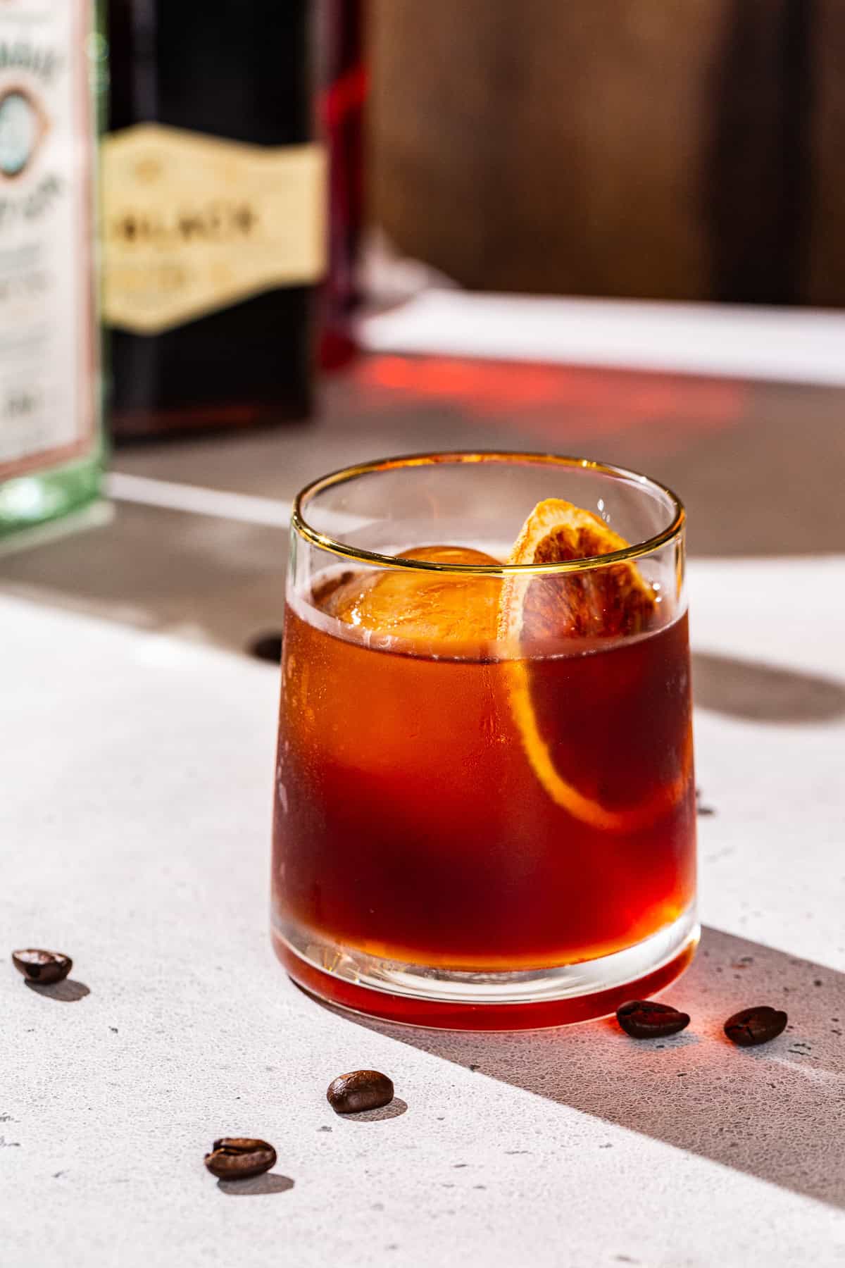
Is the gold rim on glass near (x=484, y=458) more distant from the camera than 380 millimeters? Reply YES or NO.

YES

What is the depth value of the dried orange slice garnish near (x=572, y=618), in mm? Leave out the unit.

502

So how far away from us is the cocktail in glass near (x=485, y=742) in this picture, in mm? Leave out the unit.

504

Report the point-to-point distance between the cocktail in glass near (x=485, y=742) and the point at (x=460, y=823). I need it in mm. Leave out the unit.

16

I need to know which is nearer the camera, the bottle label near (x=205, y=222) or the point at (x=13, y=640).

point at (x=13, y=640)

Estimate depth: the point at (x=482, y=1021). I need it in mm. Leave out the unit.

520

